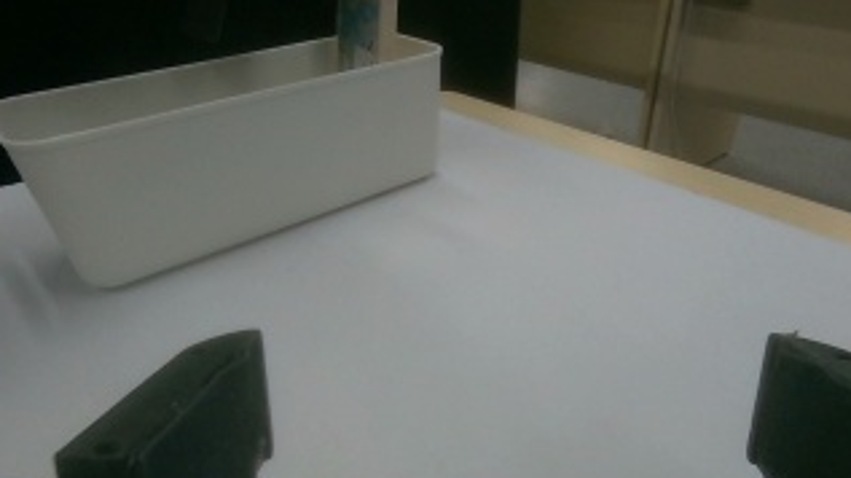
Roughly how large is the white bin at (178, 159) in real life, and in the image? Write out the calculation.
Actual size ≈ 25.5 cm
Edges: (35, 197), (436, 121)
Size in pixels = sqrt((436 - 35)^2 + (197 - 121)^2) = 408 px
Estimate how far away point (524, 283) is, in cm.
34.6
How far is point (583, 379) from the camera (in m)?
0.280
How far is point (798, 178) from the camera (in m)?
2.004
